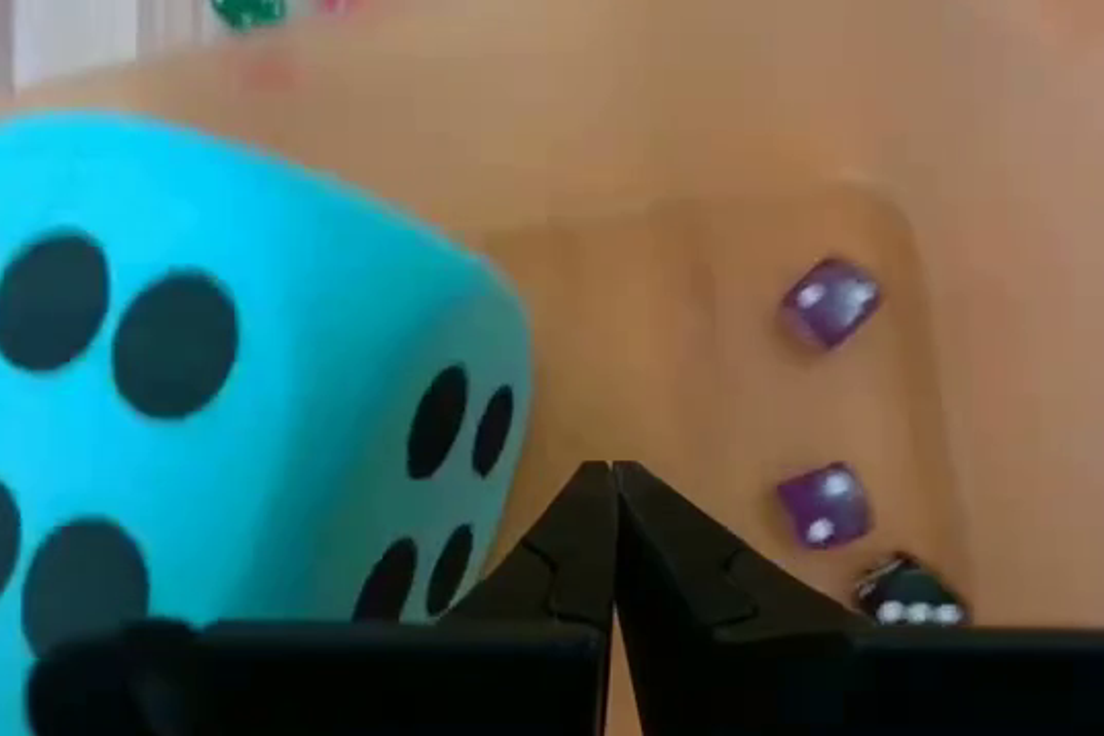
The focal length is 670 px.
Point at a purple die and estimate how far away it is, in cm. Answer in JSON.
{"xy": [823, 496], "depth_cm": 12.6}
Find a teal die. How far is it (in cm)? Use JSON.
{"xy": [210, 358], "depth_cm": 7.2}
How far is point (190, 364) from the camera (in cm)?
7.2
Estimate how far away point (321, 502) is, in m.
0.073
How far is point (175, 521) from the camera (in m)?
0.070
